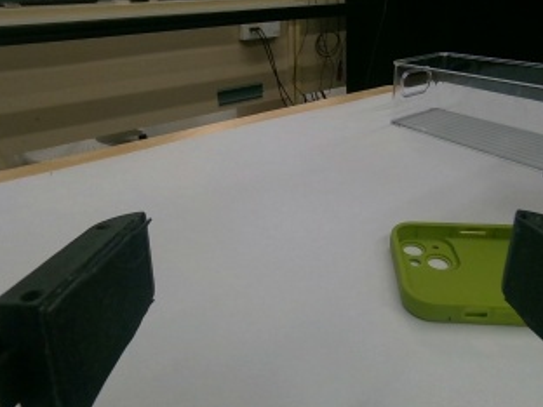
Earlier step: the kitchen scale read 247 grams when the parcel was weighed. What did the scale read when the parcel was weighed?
The scale read 247 grams.

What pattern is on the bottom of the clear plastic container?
Parallel ridges or lines

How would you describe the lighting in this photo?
Dim indoor lighting

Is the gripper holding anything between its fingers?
No, the gripper is open and isn't holding anything.

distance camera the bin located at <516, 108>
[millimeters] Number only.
334

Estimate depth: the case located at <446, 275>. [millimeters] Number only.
216

